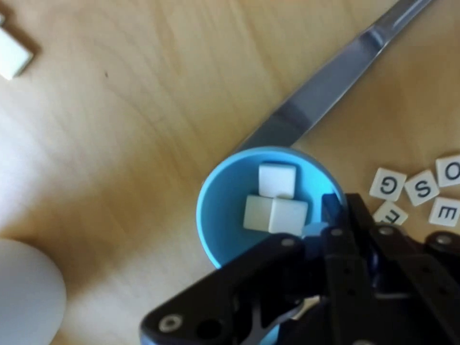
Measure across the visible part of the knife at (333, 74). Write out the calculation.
Physical size ≈ 1.9 cm
Edges: (324, 65), (347, 90)
Size in the image = √((347 - 324)² + (90 - 65)²) = 34 px
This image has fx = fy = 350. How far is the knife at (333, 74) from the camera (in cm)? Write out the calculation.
Distance from the camera = focal length · physical size / size in the image = 350 · 1.9 / 34 = 19.6 cm
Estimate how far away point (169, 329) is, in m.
0.083
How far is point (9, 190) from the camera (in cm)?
21.2
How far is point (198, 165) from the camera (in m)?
0.214
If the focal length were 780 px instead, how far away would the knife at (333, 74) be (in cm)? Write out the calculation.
Distance from the camera = focal length · physical size / size in the image = 780 · 1.9 / 34 = 43.6 cm
